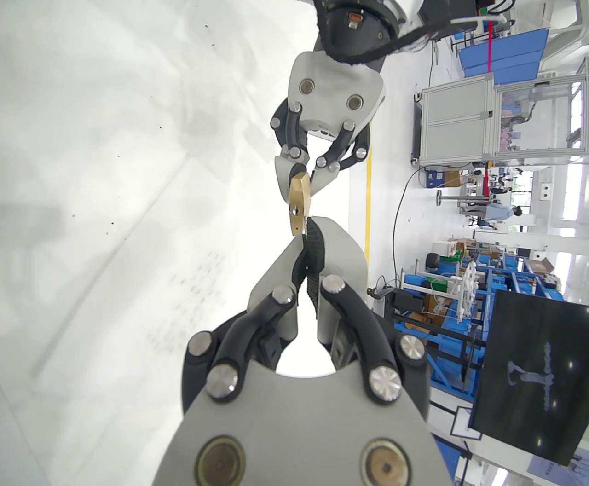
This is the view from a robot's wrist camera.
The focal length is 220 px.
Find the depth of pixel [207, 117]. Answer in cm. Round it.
Close to 29 centimetres.
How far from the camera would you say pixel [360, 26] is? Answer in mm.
Depth: 143 millimetres.
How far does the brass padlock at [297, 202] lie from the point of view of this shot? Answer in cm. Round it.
The depth is 16 centimetres.
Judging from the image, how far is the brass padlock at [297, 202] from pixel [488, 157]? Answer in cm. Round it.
That's roughly 317 centimetres.
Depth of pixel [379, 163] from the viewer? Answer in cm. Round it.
Around 221 centimetres.
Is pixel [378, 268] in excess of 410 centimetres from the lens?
No
